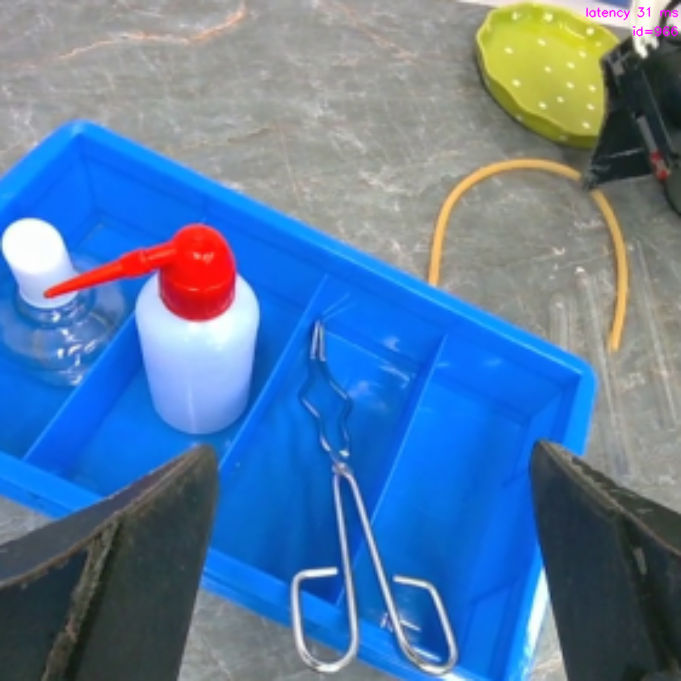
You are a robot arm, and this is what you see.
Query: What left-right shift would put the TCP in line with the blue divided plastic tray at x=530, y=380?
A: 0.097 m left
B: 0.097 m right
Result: B
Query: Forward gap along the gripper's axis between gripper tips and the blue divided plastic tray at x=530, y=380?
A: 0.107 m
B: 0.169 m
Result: B
